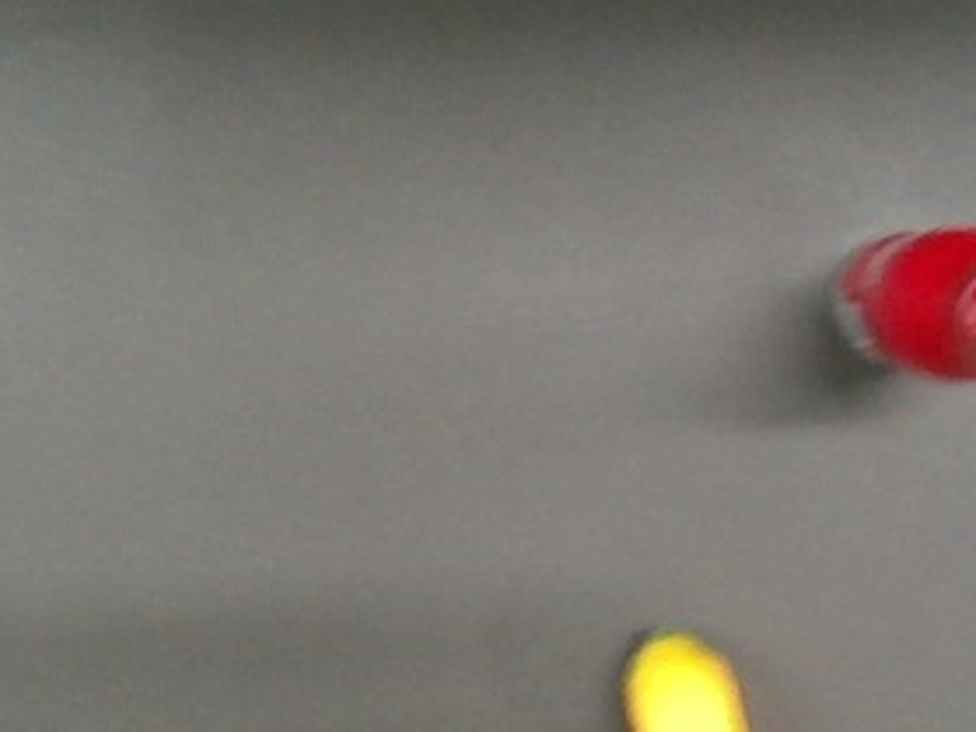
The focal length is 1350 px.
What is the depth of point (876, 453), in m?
0.554
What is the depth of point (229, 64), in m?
0.520
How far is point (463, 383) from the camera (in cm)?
54.4
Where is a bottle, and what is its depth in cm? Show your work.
Location: (949, 302)
Edges: (955, 229), (955, 380)
Size in the image = 380 − 229 = 151 px
True size ≈ 4.8 cm
Depth = focal length × true size / size in the image = 1350 × 4.8 / 151 = 42.9 cm
